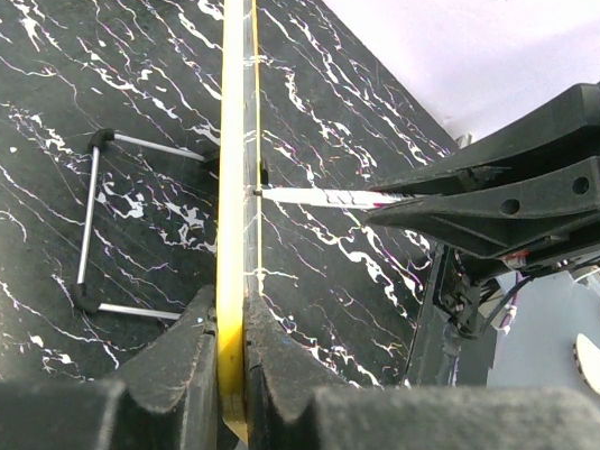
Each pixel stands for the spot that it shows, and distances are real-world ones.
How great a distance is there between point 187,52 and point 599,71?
0.597m

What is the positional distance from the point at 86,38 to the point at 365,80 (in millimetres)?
422

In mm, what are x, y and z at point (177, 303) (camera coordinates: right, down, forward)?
(-98, 63, 377)

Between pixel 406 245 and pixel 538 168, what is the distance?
359 mm

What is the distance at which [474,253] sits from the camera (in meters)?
0.304

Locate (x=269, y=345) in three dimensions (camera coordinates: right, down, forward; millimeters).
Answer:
(-6, 24, 95)

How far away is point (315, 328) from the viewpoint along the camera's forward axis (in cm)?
46.3

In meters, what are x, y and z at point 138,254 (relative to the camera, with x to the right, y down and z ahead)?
(-0.129, 0.023, 0.373)

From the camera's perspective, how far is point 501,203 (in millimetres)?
254

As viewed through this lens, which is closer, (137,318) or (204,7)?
(137,318)

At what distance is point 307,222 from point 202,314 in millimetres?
409

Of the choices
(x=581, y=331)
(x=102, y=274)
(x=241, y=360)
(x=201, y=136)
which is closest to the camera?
(x=241, y=360)

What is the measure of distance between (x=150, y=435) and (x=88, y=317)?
1.042 feet

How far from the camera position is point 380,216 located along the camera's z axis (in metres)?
0.289

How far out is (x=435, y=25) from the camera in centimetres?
77.2

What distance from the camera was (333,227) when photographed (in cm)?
54.4

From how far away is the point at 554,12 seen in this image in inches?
28.43

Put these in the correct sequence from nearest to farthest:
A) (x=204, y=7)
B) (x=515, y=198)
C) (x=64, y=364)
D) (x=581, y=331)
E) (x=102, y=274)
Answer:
(x=515, y=198) → (x=64, y=364) → (x=102, y=274) → (x=204, y=7) → (x=581, y=331)

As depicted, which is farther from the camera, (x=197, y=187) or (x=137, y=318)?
(x=197, y=187)

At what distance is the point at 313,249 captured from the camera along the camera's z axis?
0.506 meters

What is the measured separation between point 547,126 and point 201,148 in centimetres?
30.8

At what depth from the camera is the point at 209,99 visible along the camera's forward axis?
503mm
